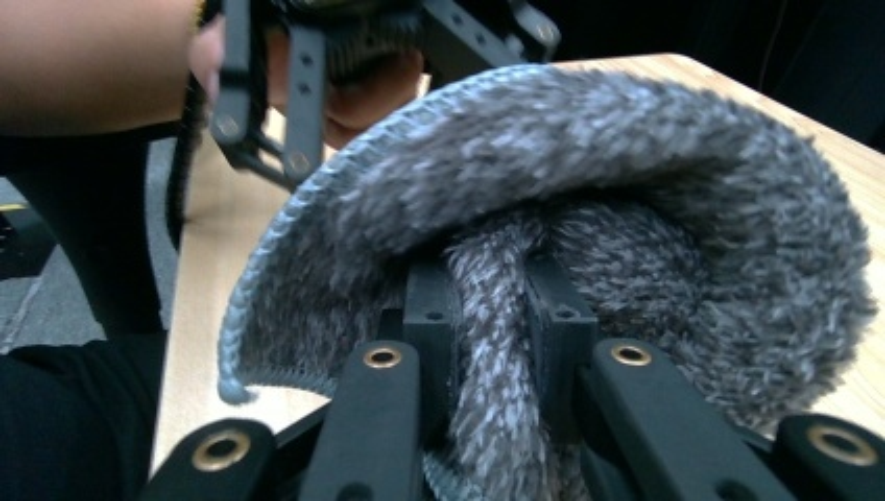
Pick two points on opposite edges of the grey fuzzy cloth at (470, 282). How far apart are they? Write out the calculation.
Real size ≈ 11.0 cm
Edges: (242, 277), (866, 291)
Size in pixels = √((866 − 242)² + (291 − 277)²) = 624 px
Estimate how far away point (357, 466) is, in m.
0.048
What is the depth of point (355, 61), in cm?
16.3
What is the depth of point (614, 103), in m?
0.069
